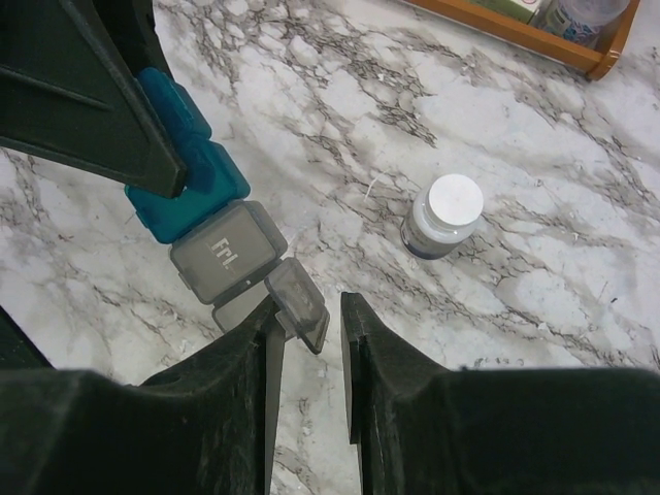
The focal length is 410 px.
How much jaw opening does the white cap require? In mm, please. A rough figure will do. 39
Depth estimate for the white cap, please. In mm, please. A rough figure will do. 280
